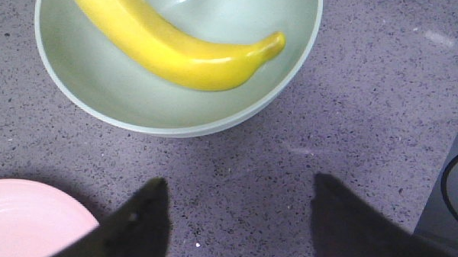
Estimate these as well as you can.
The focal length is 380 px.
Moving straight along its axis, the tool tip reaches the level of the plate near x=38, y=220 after 15.3 centimetres.
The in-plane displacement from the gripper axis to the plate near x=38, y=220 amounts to 15.3 centimetres left and 10.9 centimetres down.
